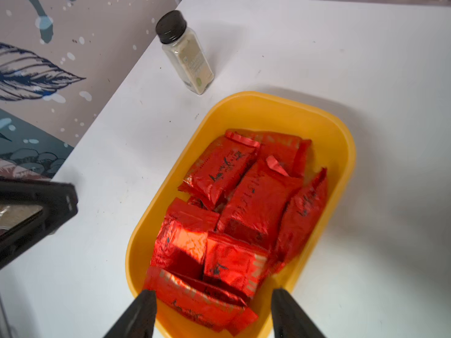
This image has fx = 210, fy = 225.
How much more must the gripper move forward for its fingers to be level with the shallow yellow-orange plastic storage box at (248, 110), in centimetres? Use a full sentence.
Projected onto the approach axis, the distance from the fingertips to the shallow yellow-orange plastic storage box at (248, 110) comes to 19.3 cm.

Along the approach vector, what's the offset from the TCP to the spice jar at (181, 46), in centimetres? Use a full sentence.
Along the tool axis, the spice jar at (181, 46) sits beyond the tool tip by 26.5 cm.

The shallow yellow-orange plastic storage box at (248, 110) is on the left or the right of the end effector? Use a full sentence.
Horizontally, the shallow yellow-orange plastic storage box at (248, 110) is offset from the gripper to the right.

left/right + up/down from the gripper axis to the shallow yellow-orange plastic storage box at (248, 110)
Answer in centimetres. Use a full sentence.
Aligning the claw with the shallow yellow-orange plastic storage box at (248, 110) in gripper coordinates takes 4.2 cm to the right and 4.9 cm up.

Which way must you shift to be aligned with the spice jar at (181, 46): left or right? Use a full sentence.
With the gripper as reference, the spice jar at (181, 46) sits to the left.

